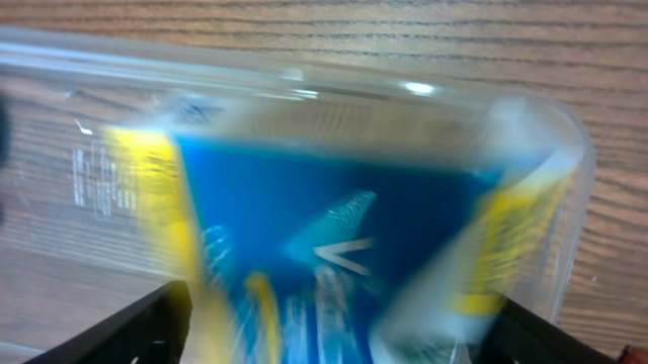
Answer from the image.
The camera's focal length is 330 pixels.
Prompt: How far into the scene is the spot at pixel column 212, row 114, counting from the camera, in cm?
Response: Somewhere near 18.4 centimetres.

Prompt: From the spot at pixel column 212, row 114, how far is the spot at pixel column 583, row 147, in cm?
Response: About 19.8 centimetres apart.

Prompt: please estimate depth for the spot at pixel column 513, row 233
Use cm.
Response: 17.9 centimetres.

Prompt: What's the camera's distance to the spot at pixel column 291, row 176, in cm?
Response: It's roughly 18.7 centimetres from the lens.

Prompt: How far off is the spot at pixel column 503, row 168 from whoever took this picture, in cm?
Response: I'd estimate 17.2 centimetres.

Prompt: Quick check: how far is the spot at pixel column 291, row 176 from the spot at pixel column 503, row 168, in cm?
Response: Somewhere around 11.4 centimetres.

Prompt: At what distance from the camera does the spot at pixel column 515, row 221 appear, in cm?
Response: Around 17.8 centimetres.

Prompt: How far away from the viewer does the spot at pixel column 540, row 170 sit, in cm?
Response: 17.1 centimetres.

